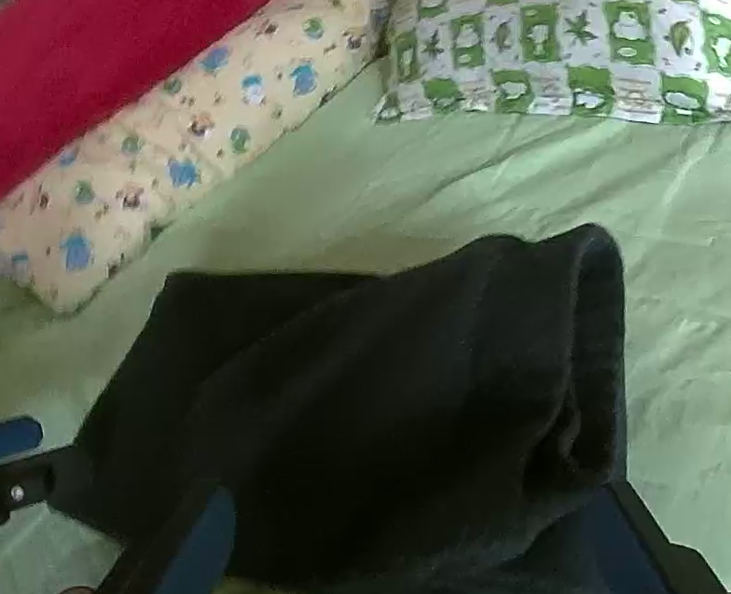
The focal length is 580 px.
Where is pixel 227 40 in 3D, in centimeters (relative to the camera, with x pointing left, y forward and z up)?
(15.5, 57.1, 28.1)

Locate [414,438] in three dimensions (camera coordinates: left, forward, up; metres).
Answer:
(-0.014, 0.165, -0.042)

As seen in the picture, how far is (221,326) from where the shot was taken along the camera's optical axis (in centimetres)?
25.8

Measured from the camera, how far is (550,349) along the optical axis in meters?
0.155

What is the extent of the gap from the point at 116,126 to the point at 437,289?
0.489 m

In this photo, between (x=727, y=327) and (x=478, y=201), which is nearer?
(x=727, y=327)

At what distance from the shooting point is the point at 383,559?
15.0cm

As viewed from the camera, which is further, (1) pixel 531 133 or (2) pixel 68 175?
(2) pixel 68 175

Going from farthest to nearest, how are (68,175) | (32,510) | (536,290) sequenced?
(68,175) > (32,510) > (536,290)

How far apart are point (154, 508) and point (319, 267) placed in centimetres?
20.6

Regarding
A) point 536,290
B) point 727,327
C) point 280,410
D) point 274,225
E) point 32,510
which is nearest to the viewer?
point 536,290

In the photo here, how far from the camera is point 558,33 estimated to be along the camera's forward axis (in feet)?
1.223

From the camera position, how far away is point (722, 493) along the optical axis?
165mm

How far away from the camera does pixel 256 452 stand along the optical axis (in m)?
0.190

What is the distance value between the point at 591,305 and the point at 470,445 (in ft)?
0.196

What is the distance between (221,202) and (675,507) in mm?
480

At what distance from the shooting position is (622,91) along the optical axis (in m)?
0.364

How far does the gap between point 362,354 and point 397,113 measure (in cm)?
39.8

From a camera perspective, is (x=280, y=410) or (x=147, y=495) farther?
(x=147, y=495)

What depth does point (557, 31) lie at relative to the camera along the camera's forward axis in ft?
1.222

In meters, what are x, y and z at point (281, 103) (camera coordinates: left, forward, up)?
(0.092, 0.586, 0.207)

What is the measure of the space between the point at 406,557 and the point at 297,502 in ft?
0.154

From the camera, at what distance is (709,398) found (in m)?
0.196
